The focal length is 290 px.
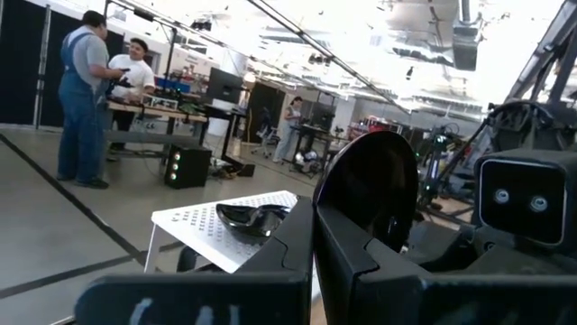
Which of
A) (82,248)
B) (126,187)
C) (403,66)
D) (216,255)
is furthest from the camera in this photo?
(403,66)

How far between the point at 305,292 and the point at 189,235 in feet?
1.112

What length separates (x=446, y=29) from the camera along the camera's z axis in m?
3.839

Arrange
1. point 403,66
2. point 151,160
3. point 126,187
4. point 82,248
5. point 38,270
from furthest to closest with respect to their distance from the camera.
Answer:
point 403,66, point 151,160, point 126,187, point 82,248, point 38,270

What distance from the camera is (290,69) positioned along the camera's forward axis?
17.247 feet

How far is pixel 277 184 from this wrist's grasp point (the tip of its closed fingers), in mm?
4533

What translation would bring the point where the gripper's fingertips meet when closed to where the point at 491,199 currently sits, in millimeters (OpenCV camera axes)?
(106, 1, 58)

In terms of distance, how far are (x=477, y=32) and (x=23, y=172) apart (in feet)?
16.602

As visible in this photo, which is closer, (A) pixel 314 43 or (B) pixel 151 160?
(B) pixel 151 160

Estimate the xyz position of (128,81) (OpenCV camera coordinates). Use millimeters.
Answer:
(-1868, -960, 3343)

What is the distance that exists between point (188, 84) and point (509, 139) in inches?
175.23

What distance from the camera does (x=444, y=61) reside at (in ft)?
13.803

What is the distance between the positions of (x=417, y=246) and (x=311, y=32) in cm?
534.9

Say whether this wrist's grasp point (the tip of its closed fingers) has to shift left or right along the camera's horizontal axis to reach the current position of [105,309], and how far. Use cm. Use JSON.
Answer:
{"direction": "left", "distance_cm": 3.2}

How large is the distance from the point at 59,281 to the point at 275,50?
4593mm

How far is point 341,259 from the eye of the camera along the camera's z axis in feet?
0.226

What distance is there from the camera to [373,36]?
451.7 centimetres

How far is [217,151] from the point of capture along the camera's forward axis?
4621mm

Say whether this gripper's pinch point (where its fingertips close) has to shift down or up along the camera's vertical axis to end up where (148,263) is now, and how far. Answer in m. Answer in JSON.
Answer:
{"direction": "down", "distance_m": 0.113}

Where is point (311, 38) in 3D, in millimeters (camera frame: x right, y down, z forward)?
(359, -2156, 4963)

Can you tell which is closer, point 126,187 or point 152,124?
point 126,187

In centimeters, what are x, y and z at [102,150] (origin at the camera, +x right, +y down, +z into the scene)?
(-190.5, -14.9, 293.4)

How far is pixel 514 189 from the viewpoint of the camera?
0.156 metres

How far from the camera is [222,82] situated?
14.020 feet

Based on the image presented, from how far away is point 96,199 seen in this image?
269.1cm

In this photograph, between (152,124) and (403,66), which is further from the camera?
(403,66)

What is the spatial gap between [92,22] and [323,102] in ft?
11.961
